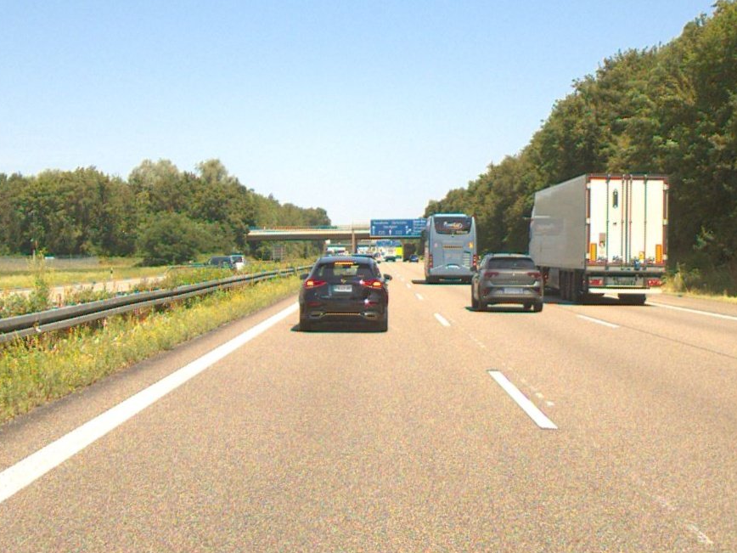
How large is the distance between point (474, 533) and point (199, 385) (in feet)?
29.6

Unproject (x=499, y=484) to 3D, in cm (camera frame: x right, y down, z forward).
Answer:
(89, 135, 939)

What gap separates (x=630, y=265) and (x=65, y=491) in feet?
113

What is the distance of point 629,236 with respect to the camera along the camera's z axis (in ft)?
139

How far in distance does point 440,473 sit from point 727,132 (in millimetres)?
52920

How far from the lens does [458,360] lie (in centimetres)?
2045

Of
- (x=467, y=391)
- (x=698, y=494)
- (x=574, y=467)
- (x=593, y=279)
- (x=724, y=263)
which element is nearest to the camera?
(x=698, y=494)

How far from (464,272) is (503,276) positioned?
113ft

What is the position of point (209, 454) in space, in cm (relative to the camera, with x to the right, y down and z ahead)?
(-123, 131, 1068)

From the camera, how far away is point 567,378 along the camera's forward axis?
17.7m

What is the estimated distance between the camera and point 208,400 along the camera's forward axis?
14.7 m

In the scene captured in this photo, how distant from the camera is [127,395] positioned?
50.0 feet

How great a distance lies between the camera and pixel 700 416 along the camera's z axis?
13478 millimetres

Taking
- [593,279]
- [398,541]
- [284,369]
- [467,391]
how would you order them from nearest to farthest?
1. [398,541]
2. [467,391]
3. [284,369]
4. [593,279]

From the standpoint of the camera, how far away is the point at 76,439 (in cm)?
1154

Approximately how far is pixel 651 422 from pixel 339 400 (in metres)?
3.49

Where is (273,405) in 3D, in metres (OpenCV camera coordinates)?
(-0.97, 1.26, 14.15)

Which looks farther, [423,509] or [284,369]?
[284,369]

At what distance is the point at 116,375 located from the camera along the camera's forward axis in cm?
1752

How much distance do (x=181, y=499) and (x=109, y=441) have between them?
8.55 ft

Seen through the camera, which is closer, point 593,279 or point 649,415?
point 649,415

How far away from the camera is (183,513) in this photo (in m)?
8.28

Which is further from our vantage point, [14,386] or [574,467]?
[14,386]
